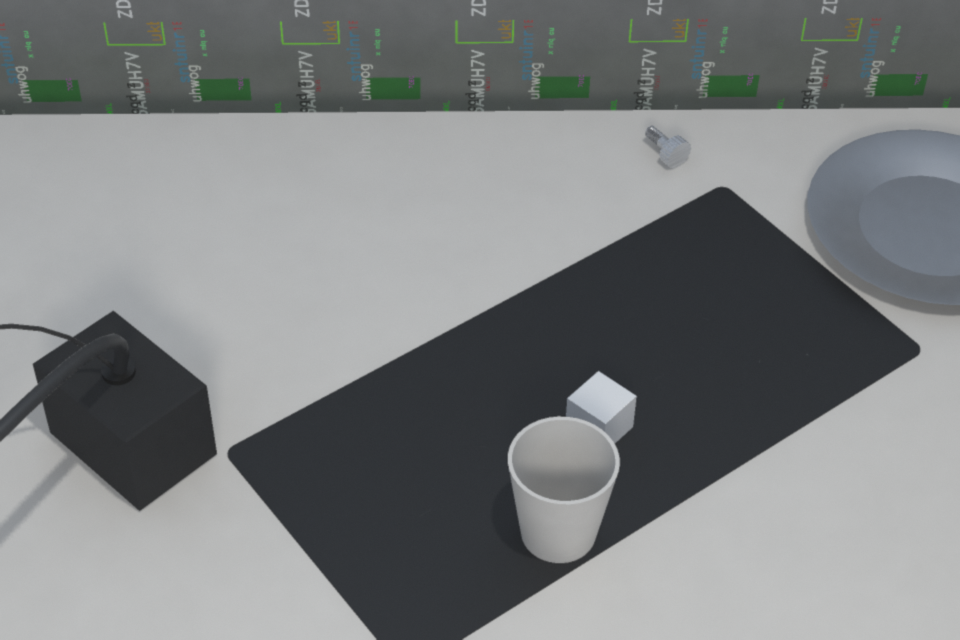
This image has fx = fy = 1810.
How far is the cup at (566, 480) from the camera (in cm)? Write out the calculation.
Actual size ≈ 10.7 cm
Edges: (555, 417), (581, 556)
Apparent size = √((581 − 555)² + (556 − 417)²) = 141 px
Distance = focal length × actual size / apparent size = 1810 × 10.7 / 141 = 137.4 cm
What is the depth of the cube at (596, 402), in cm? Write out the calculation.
Actual size ≈ 5.5 cm
Edges: (576, 390), (632, 424)
Apparent size = √((632 − 576)² + (424 − 390)²) = 66 px
Distance = focal length × actual size / apparent size = 1810 × 5.5 / 66 = 150.8 cm
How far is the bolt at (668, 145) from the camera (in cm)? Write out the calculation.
Actual size ≈ 4.7 cm
Edges: (647, 128), (685, 159)
Apparent size = √((685 − 647)² + (159 − 128)²) = 49 px
Distance = focal length × actual size / apparent size = 1810 × 4.7 / 49 = 173.6 cm
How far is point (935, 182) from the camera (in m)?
1.659
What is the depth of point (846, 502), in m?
1.414
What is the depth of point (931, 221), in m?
1.624
